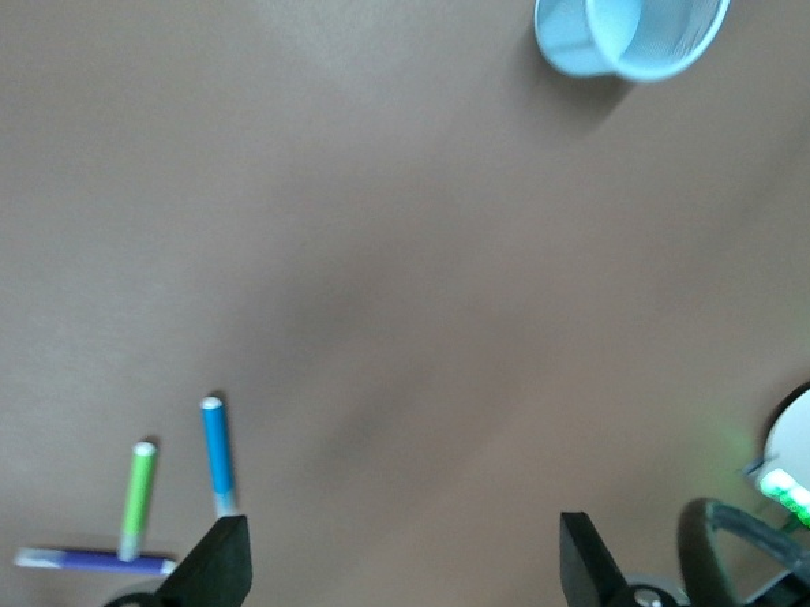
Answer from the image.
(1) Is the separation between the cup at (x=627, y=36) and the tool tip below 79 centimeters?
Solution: Yes.
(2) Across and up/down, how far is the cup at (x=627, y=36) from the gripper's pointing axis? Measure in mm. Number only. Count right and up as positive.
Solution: 153, 250
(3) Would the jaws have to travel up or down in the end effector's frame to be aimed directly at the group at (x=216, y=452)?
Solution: down
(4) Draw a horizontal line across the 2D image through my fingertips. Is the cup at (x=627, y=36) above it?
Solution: Yes.
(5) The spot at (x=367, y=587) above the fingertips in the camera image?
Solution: No.
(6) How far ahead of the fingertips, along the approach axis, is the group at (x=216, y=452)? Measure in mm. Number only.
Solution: 300
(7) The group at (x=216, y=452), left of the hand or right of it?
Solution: left
